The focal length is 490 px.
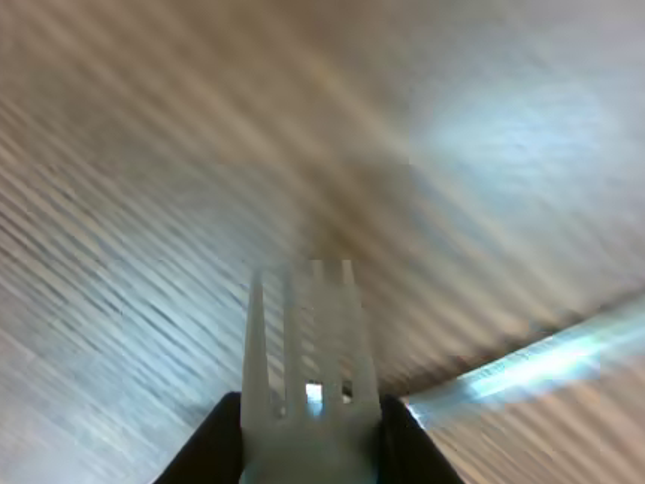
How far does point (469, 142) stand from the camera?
10.8 cm

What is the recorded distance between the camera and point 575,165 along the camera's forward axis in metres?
0.109

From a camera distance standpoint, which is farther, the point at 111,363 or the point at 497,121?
the point at 111,363

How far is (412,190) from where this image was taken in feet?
0.369

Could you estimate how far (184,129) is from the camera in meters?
0.110

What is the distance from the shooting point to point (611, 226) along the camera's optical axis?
0.370 ft

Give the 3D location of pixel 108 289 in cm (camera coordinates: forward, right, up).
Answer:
(12.5, -5.5, -1.2)

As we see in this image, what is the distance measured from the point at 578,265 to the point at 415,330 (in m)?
0.042

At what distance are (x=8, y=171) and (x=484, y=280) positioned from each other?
0.388ft

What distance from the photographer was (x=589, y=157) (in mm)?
108

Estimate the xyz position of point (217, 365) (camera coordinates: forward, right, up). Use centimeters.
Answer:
(13.1, -2.8, -3.3)

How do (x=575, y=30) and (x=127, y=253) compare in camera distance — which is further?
(x=127, y=253)

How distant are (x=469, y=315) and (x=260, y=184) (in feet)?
0.200

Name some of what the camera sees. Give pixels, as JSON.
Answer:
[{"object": "white fork", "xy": [302, 439]}]

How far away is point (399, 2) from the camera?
0.099 meters

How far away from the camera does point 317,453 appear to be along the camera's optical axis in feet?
0.255

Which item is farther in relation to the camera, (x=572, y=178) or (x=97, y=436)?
(x=97, y=436)

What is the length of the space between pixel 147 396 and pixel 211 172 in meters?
0.068
